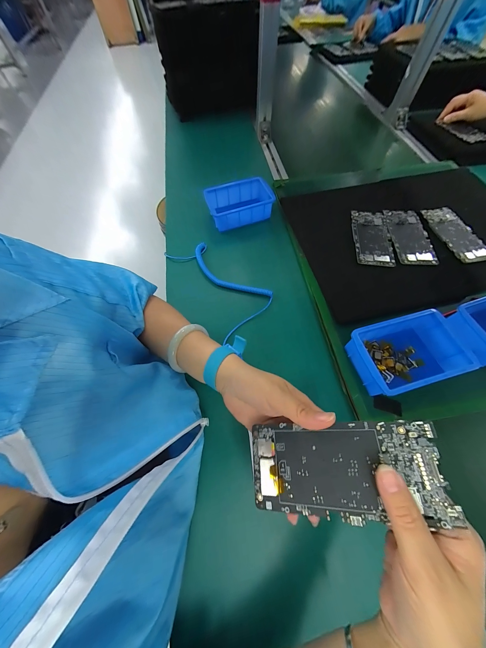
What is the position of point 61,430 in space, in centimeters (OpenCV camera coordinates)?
(-15.1, 8.9, 18.2)

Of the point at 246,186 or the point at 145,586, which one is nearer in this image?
the point at 145,586

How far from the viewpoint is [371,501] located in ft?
0.577

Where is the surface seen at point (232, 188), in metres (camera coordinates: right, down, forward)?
(-0.024, -0.328, 0.529)

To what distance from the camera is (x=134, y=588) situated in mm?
175

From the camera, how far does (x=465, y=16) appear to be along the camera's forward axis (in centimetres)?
79.1

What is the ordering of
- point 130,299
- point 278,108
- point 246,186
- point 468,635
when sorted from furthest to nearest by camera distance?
1. point 278,108
2. point 246,186
3. point 130,299
4. point 468,635

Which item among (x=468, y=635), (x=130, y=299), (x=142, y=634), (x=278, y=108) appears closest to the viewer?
(x=468, y=635)

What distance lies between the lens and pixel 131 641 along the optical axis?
0.517 feet

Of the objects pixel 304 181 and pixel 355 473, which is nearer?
pixel 355 473

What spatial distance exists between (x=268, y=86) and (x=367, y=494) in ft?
2.822

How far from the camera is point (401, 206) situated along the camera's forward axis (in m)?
0.491

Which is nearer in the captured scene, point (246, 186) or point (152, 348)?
point (152, 348)

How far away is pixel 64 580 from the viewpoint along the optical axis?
0.121m

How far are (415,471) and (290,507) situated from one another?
107 millimetres

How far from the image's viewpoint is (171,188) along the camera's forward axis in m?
1.048

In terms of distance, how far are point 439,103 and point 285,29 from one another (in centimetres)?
87.6

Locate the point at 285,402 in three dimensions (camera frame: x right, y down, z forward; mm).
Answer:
(42, 76, 211)

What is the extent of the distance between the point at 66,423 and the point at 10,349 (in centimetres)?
7.9

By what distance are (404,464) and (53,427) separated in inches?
11.22

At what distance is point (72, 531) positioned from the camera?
0.141 metres

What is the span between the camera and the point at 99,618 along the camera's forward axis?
15.4 cm

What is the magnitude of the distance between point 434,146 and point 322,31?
106.4 cm
